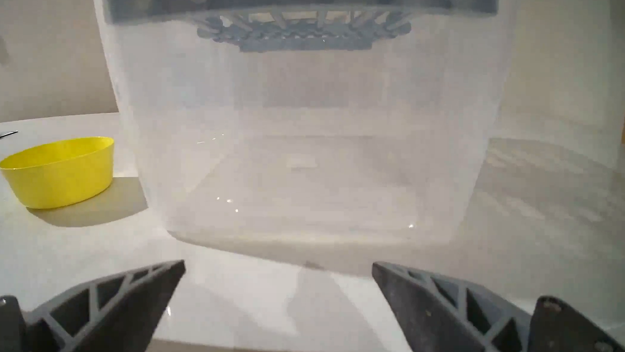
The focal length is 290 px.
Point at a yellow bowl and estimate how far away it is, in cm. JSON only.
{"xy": [66, 171], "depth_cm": 24.3}
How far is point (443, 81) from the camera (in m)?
0.150
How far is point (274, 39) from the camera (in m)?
0.148
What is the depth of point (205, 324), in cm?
13.7
